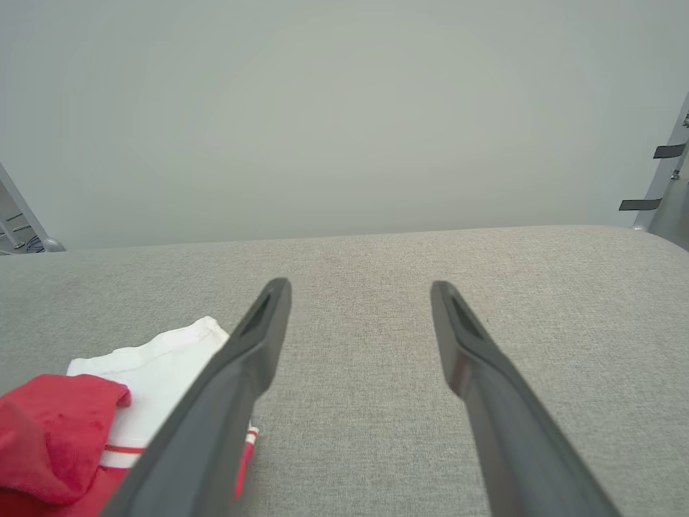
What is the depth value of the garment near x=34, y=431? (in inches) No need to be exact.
7
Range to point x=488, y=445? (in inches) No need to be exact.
3
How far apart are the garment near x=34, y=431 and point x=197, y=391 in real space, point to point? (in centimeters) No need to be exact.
18
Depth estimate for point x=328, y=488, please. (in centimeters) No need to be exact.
20
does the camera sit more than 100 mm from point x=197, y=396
Nope.
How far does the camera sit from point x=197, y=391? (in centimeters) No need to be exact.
7
